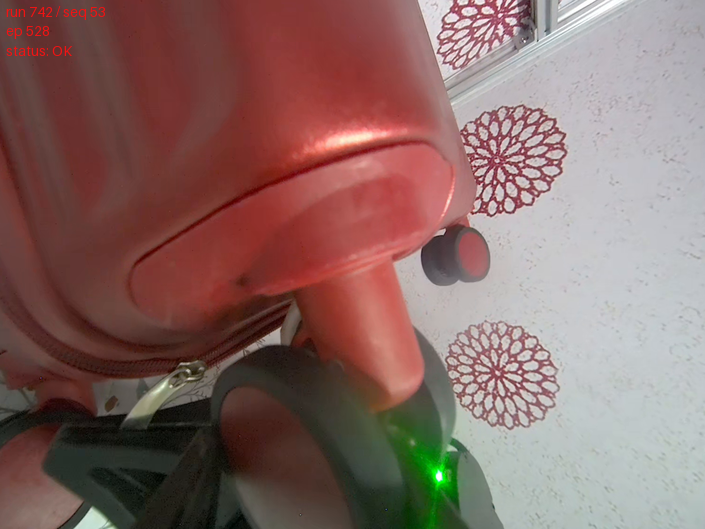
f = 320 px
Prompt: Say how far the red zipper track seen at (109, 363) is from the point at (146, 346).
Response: 2.2 centimetres.

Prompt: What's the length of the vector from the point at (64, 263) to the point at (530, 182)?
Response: 69.2 centimetres.

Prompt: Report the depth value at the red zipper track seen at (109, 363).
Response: 12.1 centimetres.

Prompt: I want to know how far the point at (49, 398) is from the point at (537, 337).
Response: 66.0 centimetres.

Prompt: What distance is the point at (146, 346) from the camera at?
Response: 11.8 centimetres.

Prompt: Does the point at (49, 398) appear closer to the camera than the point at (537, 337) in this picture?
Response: Yes.

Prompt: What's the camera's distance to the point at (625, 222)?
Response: 56.2 centimetres.

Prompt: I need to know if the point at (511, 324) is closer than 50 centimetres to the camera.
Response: No.

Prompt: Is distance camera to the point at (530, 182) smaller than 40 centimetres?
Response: No.

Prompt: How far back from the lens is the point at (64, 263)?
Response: 9.5 centimetres.

